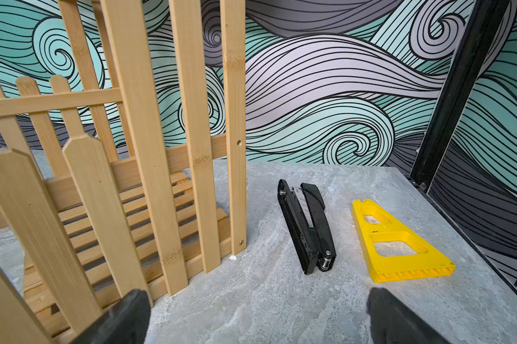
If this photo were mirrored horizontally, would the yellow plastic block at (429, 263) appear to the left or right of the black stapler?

left

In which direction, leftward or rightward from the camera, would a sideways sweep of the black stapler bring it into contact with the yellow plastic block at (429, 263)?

rightward

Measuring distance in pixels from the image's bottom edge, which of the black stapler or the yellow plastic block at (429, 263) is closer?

the yellow plastic block

